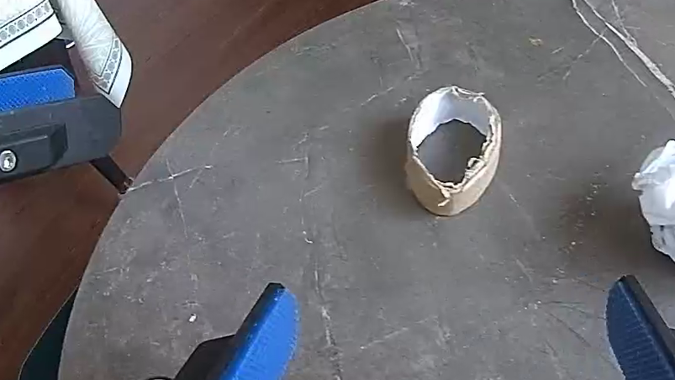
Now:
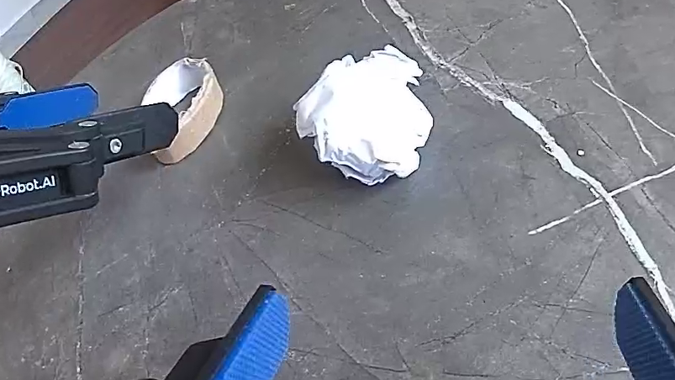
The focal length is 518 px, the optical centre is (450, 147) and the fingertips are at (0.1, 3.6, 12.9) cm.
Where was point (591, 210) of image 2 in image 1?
out of view
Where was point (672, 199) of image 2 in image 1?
out of view
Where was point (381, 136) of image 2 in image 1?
out of view
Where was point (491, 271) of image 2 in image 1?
out of view
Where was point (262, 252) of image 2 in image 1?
[597, 344]
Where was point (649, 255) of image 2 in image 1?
out of view
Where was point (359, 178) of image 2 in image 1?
out of view
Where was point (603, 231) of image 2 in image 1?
out of view
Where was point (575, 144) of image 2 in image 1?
out of view
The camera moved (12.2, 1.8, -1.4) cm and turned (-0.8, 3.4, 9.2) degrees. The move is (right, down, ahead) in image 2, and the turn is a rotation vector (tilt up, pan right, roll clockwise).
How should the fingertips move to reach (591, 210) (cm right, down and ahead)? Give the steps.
In image 1: out of view, so can't triangulate
Depth ≈ 18.5 cm
Right of the camera ≈ 5.2 cm
Down from the camera ≈ 2.3 cm
Offset = (right, down, depth) - fingertips = (5.2, 2.3, 18.5) - (0.1, 3.6, 12.9) = (5.1, -1.3, 5.6) cm
If I closed now, would that point be between the fingertips? no
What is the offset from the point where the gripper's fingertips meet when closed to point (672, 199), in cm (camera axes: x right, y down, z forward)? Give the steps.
In image 1: out of view, so can't triangulate
Depth ≈ 18.5 cm
Right of the camera ≈ 8.6 cm
Down from the camera ≈ 2.0 cm
Offset = (right, down, depth) - fingertips = (8.6, 2.0, 18.5) - (0.1, 3.6, 12.9) = (8.5, -1.6, 5.6) cm
If I closed now, would that point be between the fingertips? no
